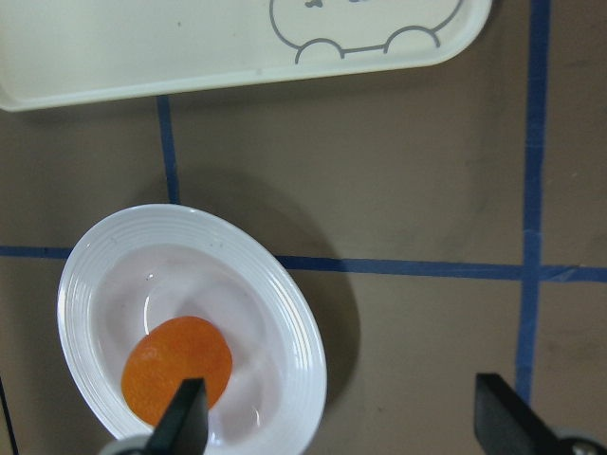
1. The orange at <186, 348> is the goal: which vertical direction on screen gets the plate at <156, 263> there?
Down
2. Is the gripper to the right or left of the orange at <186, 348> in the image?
Right
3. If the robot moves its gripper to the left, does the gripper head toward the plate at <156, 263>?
Yes
